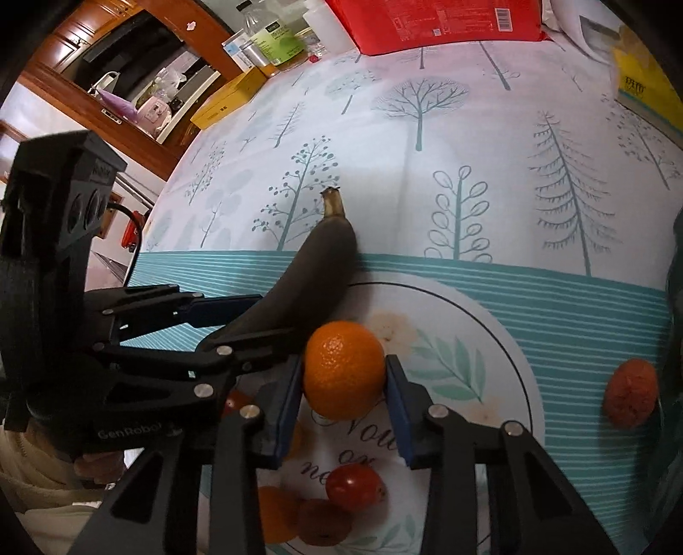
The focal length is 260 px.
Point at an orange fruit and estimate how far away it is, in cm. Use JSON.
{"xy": [345, 376], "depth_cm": 9.7}
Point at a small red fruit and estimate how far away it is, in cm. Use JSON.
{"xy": [354, 486], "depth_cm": 9.7}
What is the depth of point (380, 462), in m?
0.115
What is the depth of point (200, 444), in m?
0.061
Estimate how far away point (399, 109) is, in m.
0.189
